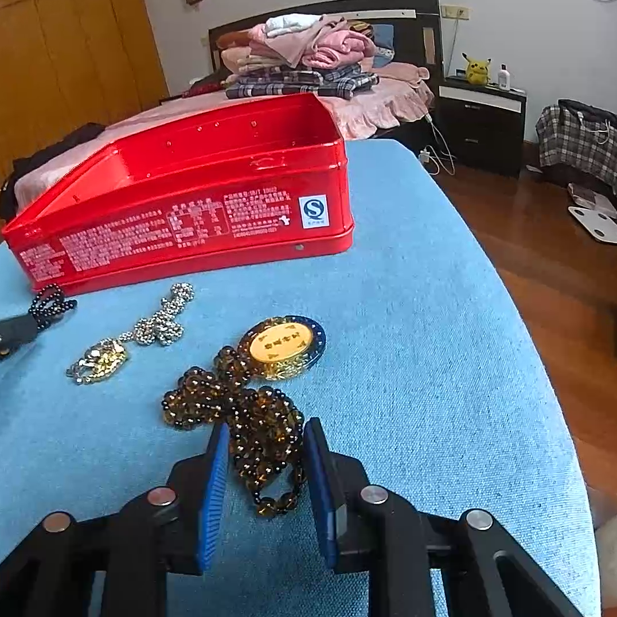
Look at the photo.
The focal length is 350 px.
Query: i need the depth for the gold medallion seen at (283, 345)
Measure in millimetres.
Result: The distance from the camera to the gold medallion seen at (283, 345) is 150 millimetres.
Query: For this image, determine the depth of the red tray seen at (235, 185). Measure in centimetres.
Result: The distance from the camera to the red tray seen at (235, 185) is 17.2 centimetres.
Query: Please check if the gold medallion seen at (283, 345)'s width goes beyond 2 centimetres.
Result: Yes.
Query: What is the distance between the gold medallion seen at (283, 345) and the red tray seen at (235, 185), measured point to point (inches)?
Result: The distance separating the gold medallion seen at (283, 345) and the red tray seen at (235, 185) is roughly 3.5 inches.
